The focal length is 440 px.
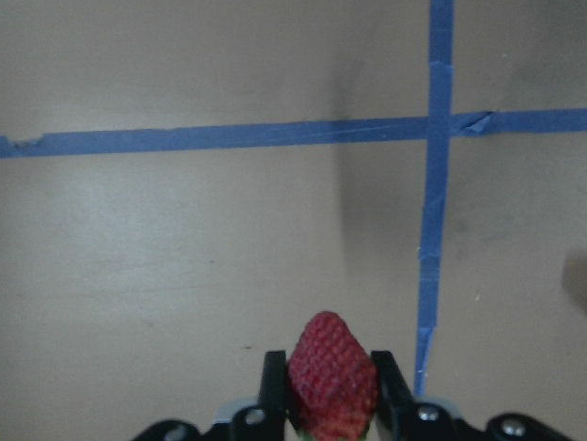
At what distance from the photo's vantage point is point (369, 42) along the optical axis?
0.179 metres

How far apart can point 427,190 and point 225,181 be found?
0.302ft

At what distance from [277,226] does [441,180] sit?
0.078 m

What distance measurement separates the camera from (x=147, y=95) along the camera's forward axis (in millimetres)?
185

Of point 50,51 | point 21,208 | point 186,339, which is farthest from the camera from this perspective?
point 186,339

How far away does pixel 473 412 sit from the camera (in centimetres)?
23.9

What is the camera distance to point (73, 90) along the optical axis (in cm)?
18.4

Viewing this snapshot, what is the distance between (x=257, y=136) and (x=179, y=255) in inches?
2.68

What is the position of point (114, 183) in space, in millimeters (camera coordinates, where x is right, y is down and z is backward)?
(-81, -17, -197)

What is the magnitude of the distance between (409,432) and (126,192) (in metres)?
0.154

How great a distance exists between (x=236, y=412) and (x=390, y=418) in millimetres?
44

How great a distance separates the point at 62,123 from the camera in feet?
0.619

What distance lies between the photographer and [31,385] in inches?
9.11

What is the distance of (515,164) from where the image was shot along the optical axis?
0.641 feet

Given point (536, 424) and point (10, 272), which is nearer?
point (536, 424)

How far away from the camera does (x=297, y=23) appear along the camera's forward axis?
6.95 inches

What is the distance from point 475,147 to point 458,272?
61 millimetres

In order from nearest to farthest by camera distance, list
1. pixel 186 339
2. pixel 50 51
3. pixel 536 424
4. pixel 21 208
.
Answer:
pixel 536 424 < pixel 50 51 < pixel 21 208 < pixel 186 339

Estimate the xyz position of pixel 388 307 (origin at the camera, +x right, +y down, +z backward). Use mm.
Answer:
(47, 43, -218)

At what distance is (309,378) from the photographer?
12.8 cm

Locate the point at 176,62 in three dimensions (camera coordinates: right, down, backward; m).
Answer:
(-0.049, -0.065, -0.181)

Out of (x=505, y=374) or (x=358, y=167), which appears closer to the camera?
(x=358, y=167)

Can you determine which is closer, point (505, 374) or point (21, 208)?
point (21, 208)
